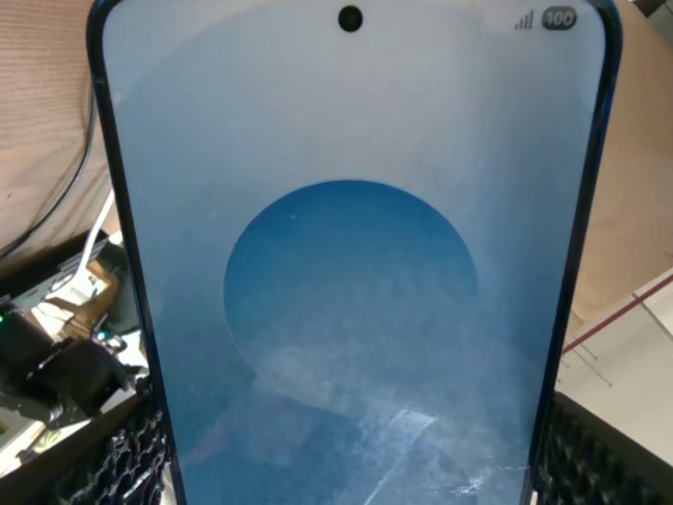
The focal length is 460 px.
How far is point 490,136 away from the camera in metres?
0.069

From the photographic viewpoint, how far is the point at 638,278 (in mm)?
846

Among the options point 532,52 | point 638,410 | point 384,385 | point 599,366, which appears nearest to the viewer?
point 532,52

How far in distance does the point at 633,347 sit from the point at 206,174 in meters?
3.371

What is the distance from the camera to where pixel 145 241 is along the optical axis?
0.253 feet

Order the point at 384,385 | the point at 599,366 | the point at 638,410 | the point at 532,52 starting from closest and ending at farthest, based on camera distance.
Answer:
1. the point at 532,52
2. the point at 384,385
3. the point at 638,410
4. the point at 599,366

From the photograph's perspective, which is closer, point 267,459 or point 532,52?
point 532,52

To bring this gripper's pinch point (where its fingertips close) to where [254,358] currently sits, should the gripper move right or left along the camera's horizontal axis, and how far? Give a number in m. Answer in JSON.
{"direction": "left", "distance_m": 0.018}

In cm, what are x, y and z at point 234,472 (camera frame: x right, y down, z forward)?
(-2.0, 4.4, 9.2)

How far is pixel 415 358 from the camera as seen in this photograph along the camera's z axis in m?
0.083

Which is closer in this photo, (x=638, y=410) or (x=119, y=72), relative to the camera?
(x=119, y=72)

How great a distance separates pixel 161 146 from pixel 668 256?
98.7 centimetres

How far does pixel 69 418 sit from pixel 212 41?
20.68 inches

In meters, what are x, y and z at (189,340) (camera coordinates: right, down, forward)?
(-0.026, 0.016, 0.083)

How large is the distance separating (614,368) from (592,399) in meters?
0.246

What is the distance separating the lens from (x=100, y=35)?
0.067 metres

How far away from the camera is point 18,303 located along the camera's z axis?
523 millimetres

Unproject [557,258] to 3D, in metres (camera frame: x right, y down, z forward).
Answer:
(0.037, 0.001, 0.075)

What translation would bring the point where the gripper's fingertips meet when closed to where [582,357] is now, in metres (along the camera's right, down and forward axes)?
(1.767, 0.718, 3.098)

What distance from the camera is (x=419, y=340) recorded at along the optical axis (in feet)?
0.268

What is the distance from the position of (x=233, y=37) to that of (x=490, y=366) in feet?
0.228

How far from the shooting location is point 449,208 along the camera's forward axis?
0.073 m

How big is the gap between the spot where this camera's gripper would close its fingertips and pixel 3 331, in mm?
524

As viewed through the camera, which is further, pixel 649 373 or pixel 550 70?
pixel 649 373

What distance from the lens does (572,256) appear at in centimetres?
7.4

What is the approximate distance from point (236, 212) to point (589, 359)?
11.913ft

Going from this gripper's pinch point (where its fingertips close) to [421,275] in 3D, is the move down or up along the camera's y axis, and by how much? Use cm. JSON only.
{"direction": "up", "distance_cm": 3.0}
